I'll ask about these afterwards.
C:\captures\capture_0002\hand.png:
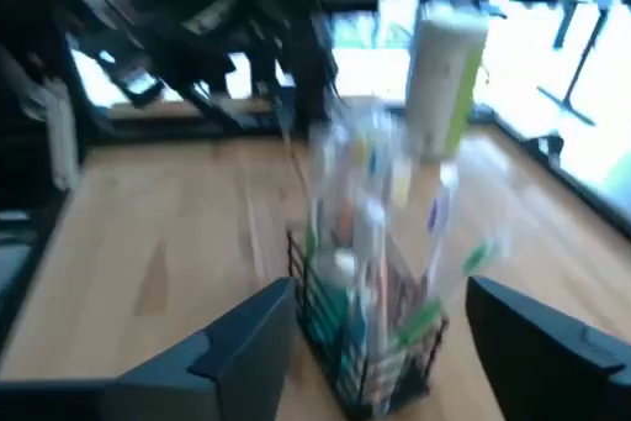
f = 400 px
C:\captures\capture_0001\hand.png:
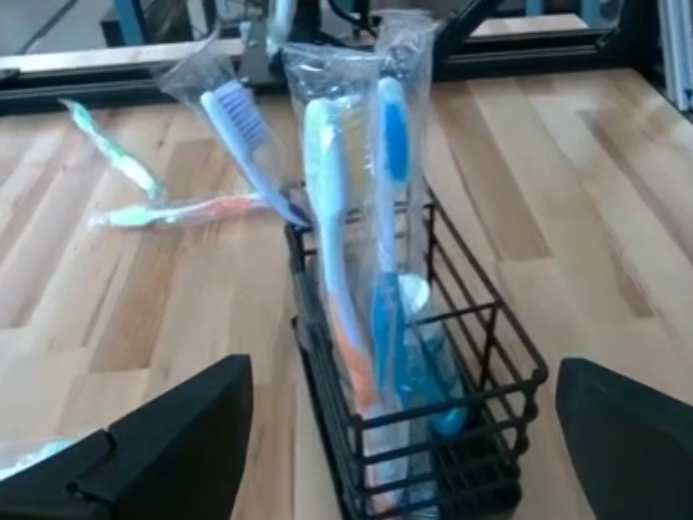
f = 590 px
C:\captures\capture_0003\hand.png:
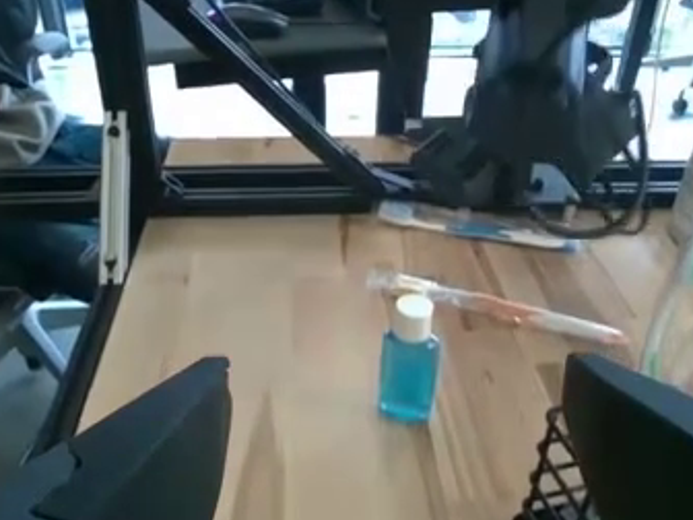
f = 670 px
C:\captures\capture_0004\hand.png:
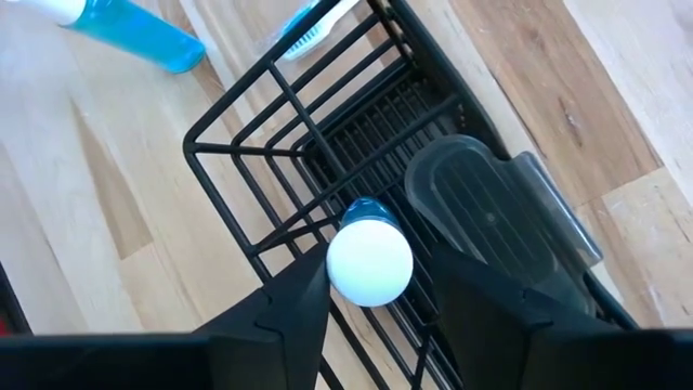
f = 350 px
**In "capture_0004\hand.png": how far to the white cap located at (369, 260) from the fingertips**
22 mm.

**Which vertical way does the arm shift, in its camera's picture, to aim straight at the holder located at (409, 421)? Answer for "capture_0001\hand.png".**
Down.

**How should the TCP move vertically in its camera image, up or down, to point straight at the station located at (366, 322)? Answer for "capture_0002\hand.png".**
Down.

